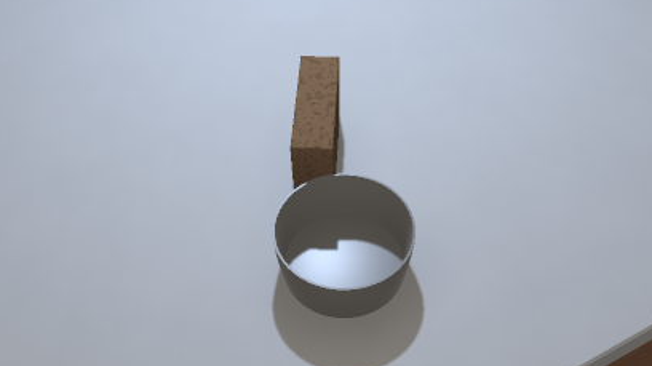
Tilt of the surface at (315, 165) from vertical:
0°
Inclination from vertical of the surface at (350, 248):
90°
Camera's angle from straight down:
39°
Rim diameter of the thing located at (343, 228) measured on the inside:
10 centimetres
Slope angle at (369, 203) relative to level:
84°
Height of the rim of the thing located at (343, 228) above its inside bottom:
4 centimetres
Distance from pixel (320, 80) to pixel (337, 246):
13 centimetres
